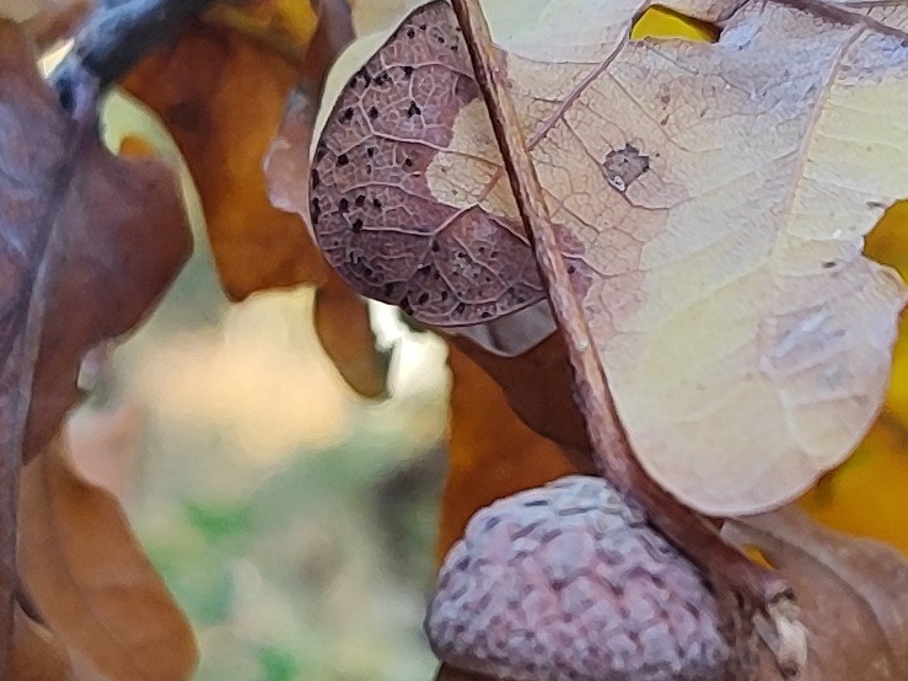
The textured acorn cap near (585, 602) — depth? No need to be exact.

13 cm

